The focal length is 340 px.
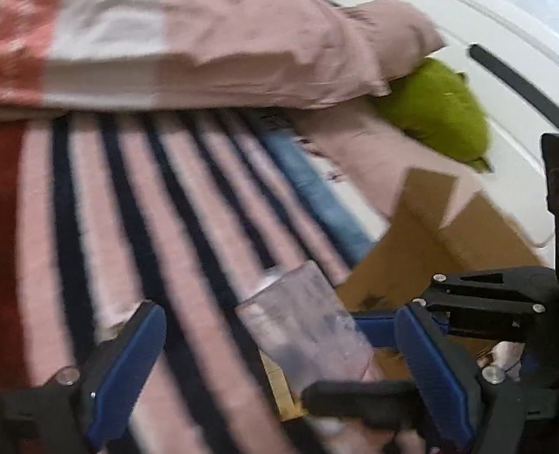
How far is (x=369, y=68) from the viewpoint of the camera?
1.882ft

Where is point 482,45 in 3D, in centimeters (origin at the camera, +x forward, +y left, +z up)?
(76.7, -60.2, 52.9)

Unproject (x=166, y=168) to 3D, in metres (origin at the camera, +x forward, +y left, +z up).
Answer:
(0.419, 0.146, 0.075)

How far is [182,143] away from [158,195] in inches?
5.31

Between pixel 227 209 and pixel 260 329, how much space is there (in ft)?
0.99

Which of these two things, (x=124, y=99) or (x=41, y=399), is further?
(x=124, y=99)

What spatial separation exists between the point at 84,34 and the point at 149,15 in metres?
0.10

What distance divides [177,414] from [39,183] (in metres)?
0.27

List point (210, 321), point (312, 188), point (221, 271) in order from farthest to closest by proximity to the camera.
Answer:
point (312, 188) > point (221, 271) > point (210, 321)

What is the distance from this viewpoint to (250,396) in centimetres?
25.5

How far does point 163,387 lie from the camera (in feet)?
0.74

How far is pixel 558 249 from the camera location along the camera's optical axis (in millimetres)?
121

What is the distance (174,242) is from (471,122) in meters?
0.72

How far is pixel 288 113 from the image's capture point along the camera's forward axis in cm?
70.6

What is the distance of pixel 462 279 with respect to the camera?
0.17 m

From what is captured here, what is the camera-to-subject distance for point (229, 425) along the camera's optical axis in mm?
228

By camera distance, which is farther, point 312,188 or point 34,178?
point 312,188

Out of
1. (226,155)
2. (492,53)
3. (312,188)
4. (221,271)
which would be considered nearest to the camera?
(221,271)

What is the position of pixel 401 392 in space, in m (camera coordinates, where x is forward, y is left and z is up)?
(0.105, -0.043, -0.059)

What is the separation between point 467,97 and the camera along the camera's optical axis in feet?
2.35

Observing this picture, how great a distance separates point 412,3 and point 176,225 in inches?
43.39

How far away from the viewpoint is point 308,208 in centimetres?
50.6

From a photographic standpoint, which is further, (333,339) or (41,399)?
(333,339)
